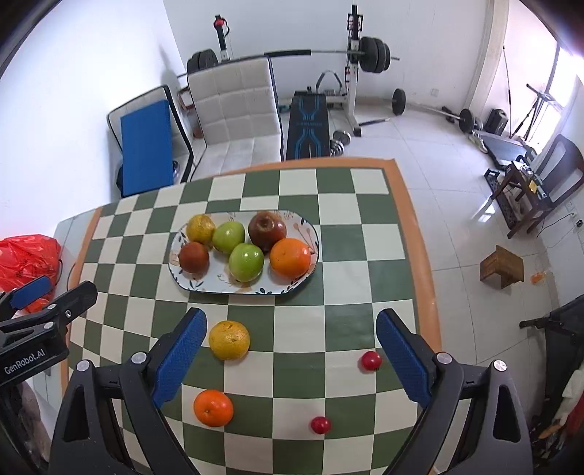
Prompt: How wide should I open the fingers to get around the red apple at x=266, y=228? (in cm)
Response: Probably around 6.0 cm.

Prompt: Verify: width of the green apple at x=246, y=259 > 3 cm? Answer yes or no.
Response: Yes

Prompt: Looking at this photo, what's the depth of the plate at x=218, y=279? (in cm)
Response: That's 38.3 cm.

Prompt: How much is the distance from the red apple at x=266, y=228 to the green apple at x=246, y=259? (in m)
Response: Close to 0.059 m.

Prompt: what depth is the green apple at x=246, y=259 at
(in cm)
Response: It's about 34.4 cm away.

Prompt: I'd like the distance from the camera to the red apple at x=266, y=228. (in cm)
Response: Approximately 35.9 cm.

